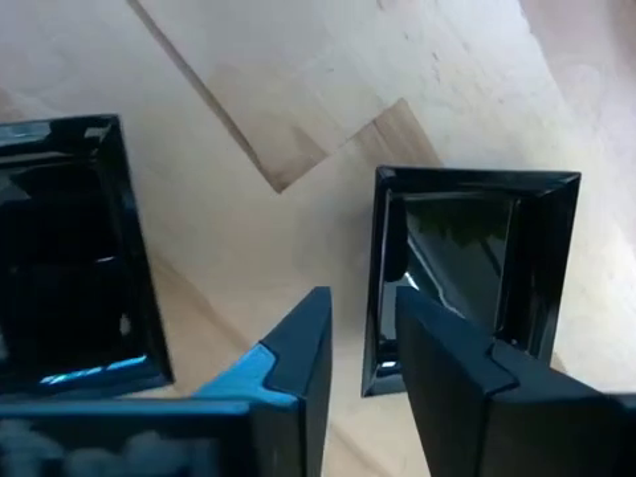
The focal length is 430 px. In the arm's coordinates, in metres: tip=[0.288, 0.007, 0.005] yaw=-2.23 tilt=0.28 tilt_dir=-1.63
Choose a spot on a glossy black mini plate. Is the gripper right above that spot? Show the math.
Glossy black mini plate: at (471, 225)
Where the gripper would land: (354, 287)
Gap right in the picture: about 0.034 m
Gap up in the picture: about 0.017 m
Picture right, in the arm's axes = (cos(yaw), sin(yaw)) = (cos(-2.23), sin(-2.23)) = (-0.612, -0.790)
Picture up, in the arm's axes = (-sin(yaw), cos(yaw)) = (0.790, -0.612)
Move = gap right * picture right + gap up * picture up = 0.034 * (-0.612, -0.790) + 0.017 * (0.790, -0.612) = (-0.007, -0.037) m
Goal = tip + move = (0.288, 0.007) + (-0.007, -0.037) = (0.281, -0.030) m
Distance to move = sqrt((-0.007)^2 + (-0.037)^2) = 0.038 m
Lined up (within 0.02 m)? 0.038 >= 0.02, so no
